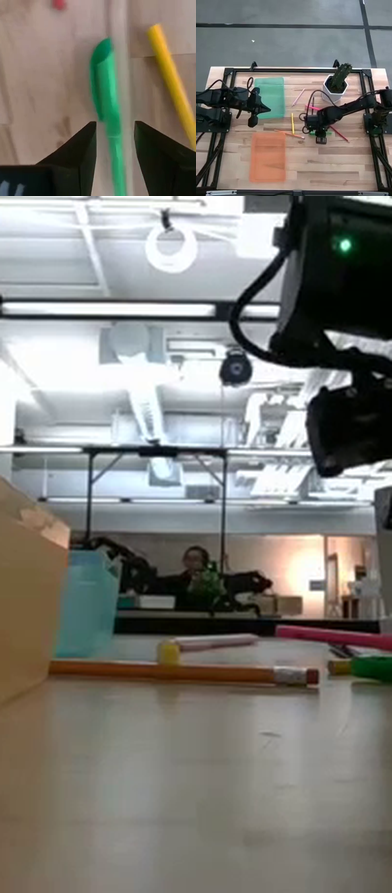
How far in front of the tool tip does the green pen at x=107, y=93 sit along the approach axis, ignoring sideways offset, in mm? A rough figure will do. Answer: 12mm
To point the jaws dead-on at the green pen at x=107, y=93, how much should they move horizontally and vertically in the tool frame, in mm? A rough figure will do. Answer: 6mm left, 18mm up
